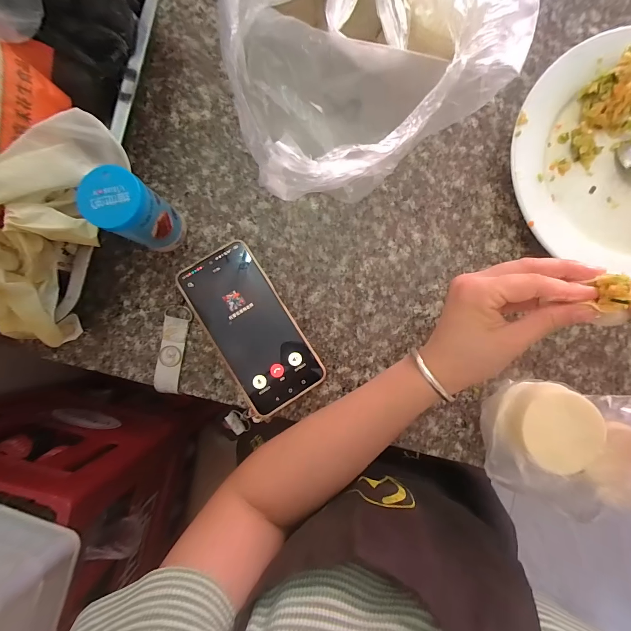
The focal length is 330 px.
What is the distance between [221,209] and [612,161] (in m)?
0.386

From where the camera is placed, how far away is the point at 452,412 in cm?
32.4

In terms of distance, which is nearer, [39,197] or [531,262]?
[531,262]

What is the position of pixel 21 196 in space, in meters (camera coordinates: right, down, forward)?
(-0.221, -0.089, 0.245)

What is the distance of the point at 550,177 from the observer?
313 millimetres

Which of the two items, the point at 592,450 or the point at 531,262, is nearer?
the point at 531,262

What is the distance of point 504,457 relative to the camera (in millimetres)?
266

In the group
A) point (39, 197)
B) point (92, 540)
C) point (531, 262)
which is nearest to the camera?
point (531, 262)

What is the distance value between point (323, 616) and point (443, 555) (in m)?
0.106

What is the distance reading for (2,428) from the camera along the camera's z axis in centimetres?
48.8

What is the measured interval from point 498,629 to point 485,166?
37.4 centimetres

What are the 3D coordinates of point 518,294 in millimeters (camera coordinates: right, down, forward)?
(137, -14, 220)

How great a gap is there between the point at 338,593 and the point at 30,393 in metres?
0.584

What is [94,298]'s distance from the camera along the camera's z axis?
1.113 ft

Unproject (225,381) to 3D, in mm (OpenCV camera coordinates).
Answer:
(-92, 67, 333)

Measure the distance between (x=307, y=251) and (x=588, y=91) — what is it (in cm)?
30.5

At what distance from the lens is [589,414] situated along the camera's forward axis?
26.4 centimetres

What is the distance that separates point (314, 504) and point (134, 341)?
0.238m

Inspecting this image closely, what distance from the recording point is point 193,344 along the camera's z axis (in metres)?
0.333

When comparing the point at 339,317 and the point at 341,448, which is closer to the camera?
the point at 341,448

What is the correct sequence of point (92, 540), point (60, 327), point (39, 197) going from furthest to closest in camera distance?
point (92, 540), point (60, 327), point (39, 197)

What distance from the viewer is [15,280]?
26.4 cm

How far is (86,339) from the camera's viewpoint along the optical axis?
341mm
